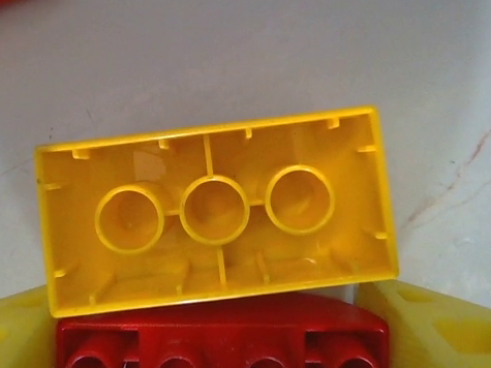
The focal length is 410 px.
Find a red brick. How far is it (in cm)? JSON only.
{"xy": [222, 359], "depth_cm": 7.3}
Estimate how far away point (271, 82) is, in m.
0.096
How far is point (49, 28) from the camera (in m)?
0.097
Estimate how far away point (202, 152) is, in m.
0.078
